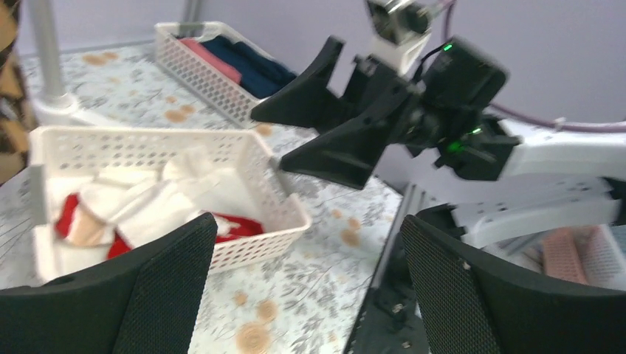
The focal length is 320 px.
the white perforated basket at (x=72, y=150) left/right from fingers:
31 centimeters to the left
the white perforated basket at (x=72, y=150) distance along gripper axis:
20 centimeters
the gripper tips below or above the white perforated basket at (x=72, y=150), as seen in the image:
below
